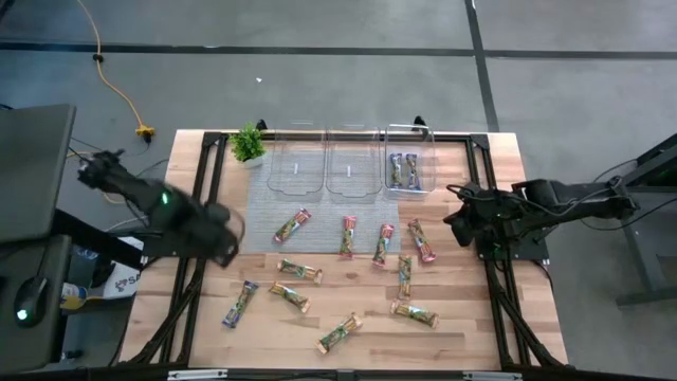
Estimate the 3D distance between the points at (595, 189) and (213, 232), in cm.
80.0
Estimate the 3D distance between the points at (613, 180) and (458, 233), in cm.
35.5
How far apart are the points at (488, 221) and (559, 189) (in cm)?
16.0
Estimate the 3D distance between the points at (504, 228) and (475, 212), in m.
0.163
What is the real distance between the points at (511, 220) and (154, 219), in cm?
73.6
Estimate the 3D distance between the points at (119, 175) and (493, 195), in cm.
75.3
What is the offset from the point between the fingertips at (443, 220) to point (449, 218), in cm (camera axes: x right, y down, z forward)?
0.5, -0.8, -2.7
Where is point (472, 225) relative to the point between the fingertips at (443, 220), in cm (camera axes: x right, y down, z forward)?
4.6, 0.6, -7.9
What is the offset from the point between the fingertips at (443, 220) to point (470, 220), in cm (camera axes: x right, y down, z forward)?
3.6, -0.8, -9.0
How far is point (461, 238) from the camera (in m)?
0.784
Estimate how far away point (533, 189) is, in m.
0.714
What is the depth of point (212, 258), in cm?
74.3
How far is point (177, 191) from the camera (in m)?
0.624
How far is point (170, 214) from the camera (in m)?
0.606
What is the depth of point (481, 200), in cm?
72.6
